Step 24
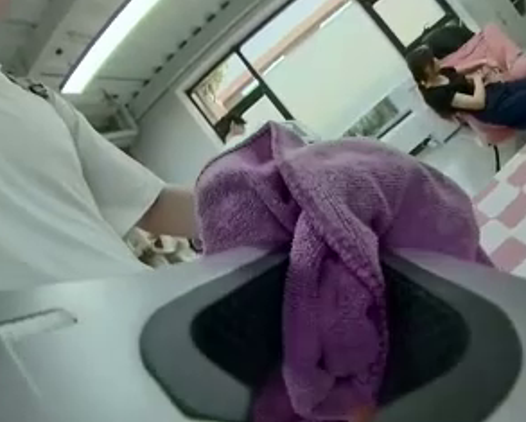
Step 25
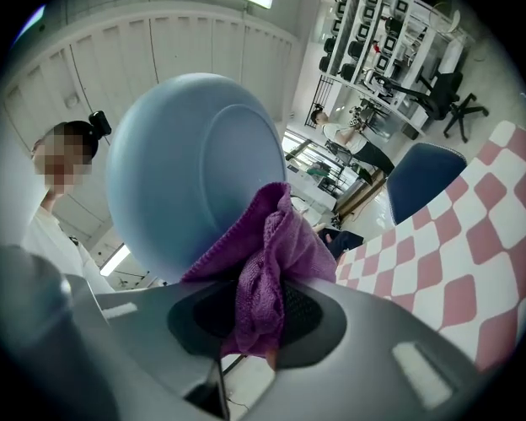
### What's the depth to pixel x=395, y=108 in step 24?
3.14 meters

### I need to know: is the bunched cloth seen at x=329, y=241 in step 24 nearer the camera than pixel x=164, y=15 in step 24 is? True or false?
true

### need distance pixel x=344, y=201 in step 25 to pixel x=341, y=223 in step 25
0.60 meters

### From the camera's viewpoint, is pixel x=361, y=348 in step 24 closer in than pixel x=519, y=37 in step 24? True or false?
true

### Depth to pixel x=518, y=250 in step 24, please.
0.37 meters

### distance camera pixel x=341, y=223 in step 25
3.13 meters

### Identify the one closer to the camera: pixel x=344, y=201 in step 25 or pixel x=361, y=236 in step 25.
pixel x=361, y=236 in step 25

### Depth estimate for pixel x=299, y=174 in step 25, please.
4.77 meters

